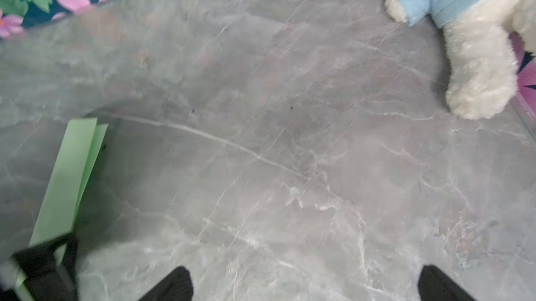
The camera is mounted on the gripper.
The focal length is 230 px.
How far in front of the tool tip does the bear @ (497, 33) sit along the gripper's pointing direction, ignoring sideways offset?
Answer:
Along where the gripper points, the separation between its tips and the bear @ (497, 33) is 248 millimeters.
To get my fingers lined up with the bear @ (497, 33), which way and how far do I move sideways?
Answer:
The arm's lateral step to align the jaws with the bear @ (497, 33) is 234 millimeters to the right.
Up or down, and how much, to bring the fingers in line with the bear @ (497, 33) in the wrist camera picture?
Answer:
In the tool frame, the up-or-down offset from the tool line to the bear @ (497, 33) is 76 millimeters up.
